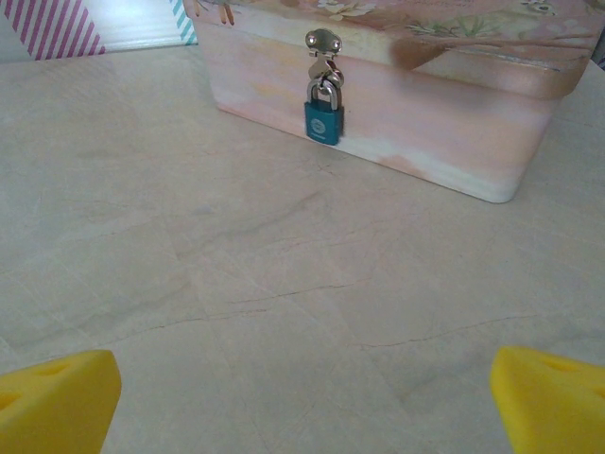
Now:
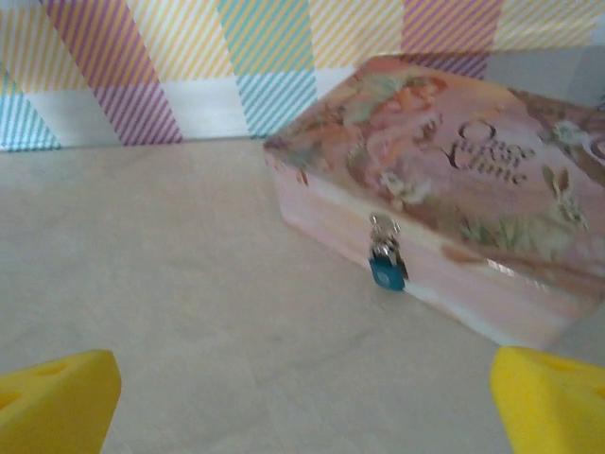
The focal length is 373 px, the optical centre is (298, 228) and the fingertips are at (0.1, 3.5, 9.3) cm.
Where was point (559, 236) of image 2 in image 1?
[525, 23]
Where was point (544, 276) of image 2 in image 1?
[512, 51]
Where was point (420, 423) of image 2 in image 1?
[378, 274]
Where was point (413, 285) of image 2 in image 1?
[364, 138]
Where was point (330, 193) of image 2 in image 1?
[258, 24]
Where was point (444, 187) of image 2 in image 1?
[391, 4]
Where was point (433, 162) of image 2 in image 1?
out of view
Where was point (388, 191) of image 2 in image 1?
[327, 10]
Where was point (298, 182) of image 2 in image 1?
[223, 26]
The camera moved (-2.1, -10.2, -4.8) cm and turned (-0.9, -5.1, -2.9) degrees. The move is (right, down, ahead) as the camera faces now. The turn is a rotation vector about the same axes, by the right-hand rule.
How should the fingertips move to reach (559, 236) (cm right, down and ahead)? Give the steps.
In image 1: (525, 23)
Lens distortion: small
Corrected for the turn = (525, 23) rotated by (0.9, 5.1, 2.9) degrees = (587, 16)
Parallax in y = 16 − 236 = -220 px
Pixels from centre = 16 − 228 = -212 px
Depth = (focal length × move down − pixels from centre × move ahead) / parallax = (373 × (-10.2) − (-212) × (-4.8)) / (-220) = (-3804.6 − 1017.6) / (-220) = -4822.2 / (-220) = 21.9 cm
Right of the camera ≈ 15.5 cm
Down from the camera ≈ 0.5 cm
Offset = (right, down, depth) − fingertips = (15.5, 0.5, 21.9) − (0.1, 3.5, 9.3) = (15.4, -3.0, 12.6) cm
Is that point where the fingertips would close? no
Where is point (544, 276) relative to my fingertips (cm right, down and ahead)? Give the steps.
In image 1: (512, 51)
Lens distortion: small
Corrected for the turn = (512, 51) rotated by (0.9, 5.1, 2.9) degrees = (570, 46)
Parallax in y = 46 − 276 = -230 px
Pixels from centre = 46 − 228 = -182 px
Depth = (focal length × move down − pixels from centre × move ahead) / parallax = (373 × (-10.2) − (-182) × (-4.8)) / (-230) = (-3804.6 − 873.6) / (-230) = -4678.2 / (-230) = 20.3 cm
Right of the camera ≈ 13.6 cm
Down from the camera ≈ 2.7 cm
Offset = (right, down, depth) − fingertips = (13.6, 2.7, 20.3) − (0.1, 3.5, 9.3) = (13.5, -0.8, 11.0) cm
Is that point where the fingertips would close? no
